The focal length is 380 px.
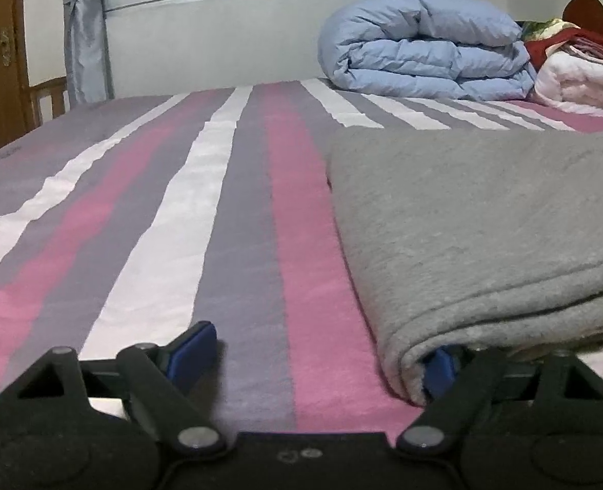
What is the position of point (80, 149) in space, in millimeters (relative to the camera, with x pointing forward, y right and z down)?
(539, -369, -156)

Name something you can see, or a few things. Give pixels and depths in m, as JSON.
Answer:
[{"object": "striped bed", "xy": [240, 198], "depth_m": 0.312}]

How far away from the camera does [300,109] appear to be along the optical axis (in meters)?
0.645

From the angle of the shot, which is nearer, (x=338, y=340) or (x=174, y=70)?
(x=338, y=340)

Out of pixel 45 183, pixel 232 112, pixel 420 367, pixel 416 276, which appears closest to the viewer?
pixel 420 367

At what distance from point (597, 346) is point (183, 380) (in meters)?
0.181

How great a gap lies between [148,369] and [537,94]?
1099 millimetres

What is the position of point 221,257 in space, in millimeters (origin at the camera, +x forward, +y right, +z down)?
(232, -50, 8)

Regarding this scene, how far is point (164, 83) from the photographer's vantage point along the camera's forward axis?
1.520m

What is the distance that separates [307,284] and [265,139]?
0.316m

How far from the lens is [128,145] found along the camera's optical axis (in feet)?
1.723

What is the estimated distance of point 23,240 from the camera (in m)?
0.272

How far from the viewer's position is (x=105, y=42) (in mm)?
1343

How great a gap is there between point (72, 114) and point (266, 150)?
2.773 ft

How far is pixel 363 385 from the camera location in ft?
0.453

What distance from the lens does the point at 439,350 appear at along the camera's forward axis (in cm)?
11.4

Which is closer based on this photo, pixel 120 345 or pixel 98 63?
pixel 120 345

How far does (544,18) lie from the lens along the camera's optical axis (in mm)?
1272
